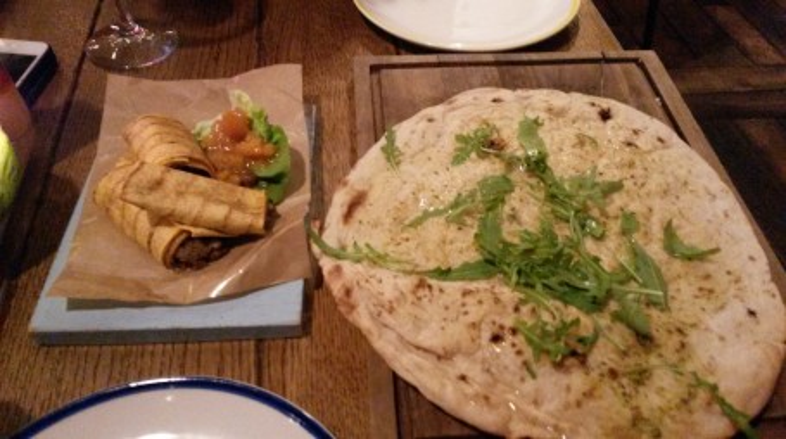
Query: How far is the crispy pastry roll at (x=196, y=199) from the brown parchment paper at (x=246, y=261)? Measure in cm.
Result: about 5.7 cm
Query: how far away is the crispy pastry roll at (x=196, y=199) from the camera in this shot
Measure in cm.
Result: about 73.9 cm
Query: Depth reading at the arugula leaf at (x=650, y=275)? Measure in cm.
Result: about 71.0 cm
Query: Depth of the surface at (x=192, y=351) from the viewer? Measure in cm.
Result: about 69.6 cm
